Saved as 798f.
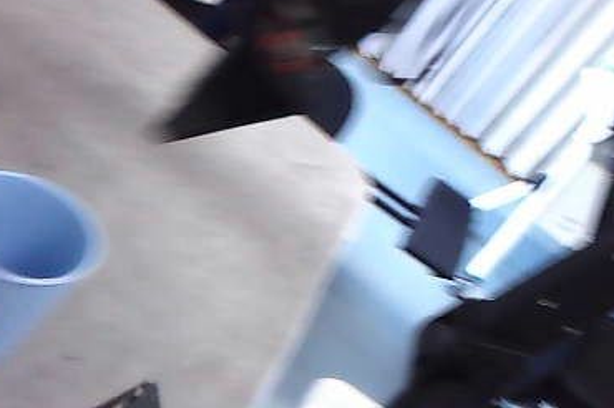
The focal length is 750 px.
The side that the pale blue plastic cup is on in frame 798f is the left.
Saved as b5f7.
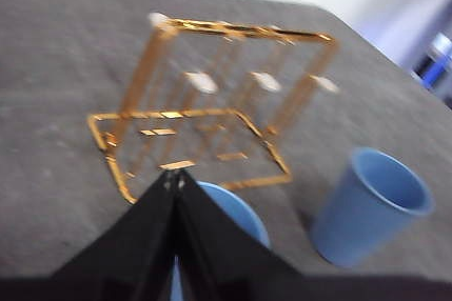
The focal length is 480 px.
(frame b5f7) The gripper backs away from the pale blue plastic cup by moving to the left.
